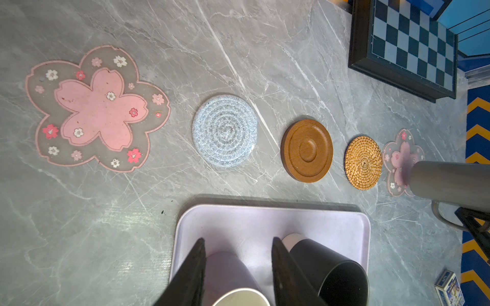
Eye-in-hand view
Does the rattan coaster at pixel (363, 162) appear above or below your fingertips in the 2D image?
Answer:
above
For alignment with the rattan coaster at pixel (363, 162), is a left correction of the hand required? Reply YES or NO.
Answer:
NO
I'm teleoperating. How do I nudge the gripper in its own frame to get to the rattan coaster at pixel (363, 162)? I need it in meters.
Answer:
right 0.268 metres, down 0.098 metres, forward 0.250 metres
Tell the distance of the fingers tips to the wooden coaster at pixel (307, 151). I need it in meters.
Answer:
0.263 metres
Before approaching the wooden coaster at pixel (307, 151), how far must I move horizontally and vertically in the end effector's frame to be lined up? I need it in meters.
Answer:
right 0.130 metres, down 0.057 metres
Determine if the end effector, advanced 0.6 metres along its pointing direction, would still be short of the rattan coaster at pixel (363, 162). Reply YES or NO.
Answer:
NO
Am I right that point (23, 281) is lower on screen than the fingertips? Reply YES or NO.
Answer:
YES
